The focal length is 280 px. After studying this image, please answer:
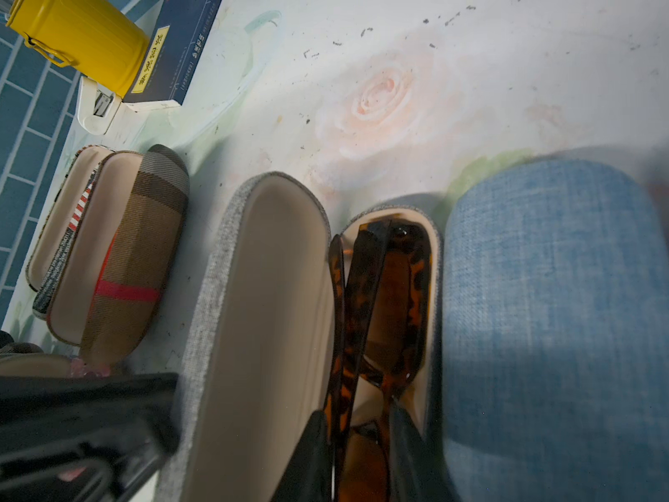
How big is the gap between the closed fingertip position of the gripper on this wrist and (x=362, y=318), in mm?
32

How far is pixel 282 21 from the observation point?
268 mm

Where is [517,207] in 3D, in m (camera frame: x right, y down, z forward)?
(0.061, -0.013, 0.090)

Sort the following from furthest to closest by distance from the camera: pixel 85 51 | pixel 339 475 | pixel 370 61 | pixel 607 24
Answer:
pixel 85 51, pixel 370 61, pixel 607 24, pixel 339 475

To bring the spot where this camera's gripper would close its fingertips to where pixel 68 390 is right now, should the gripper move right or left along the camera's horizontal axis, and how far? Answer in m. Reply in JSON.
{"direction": "left", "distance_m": 0.086}

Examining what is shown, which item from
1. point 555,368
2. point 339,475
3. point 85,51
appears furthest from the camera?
point 85,51

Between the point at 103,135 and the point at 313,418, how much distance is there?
0.55m

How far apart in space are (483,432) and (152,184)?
0.24 metres

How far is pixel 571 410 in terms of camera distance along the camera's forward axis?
2.72 inches

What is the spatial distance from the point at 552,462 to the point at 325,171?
17.2 cm

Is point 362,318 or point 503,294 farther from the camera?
point 362,318

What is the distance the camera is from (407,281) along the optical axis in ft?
0.37

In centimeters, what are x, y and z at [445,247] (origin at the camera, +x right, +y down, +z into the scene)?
(4.3, -0.1, 10.4)

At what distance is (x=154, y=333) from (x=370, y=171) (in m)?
0.22

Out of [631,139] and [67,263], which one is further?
[67,263]

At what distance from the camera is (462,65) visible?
155 millimetres

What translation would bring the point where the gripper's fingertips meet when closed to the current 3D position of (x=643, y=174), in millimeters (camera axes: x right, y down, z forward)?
(112, -80, 7)

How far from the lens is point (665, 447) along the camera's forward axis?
0.06 meters

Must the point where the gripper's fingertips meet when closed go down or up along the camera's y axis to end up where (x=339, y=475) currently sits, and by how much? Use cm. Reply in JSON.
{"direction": "down", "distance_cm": 1.9}

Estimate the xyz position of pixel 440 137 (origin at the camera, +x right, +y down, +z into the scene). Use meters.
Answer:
(0.058, -0.058, 0.152)

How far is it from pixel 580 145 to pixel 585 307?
0.258 ft

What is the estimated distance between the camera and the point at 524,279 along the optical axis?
3.29 inches

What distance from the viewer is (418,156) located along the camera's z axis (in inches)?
6.14

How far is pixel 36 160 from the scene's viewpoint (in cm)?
58.8

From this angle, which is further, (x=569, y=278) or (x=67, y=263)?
(x=67, y=263)

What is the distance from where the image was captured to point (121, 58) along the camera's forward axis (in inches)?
15.23

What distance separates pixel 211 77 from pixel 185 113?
4.8 centimetres
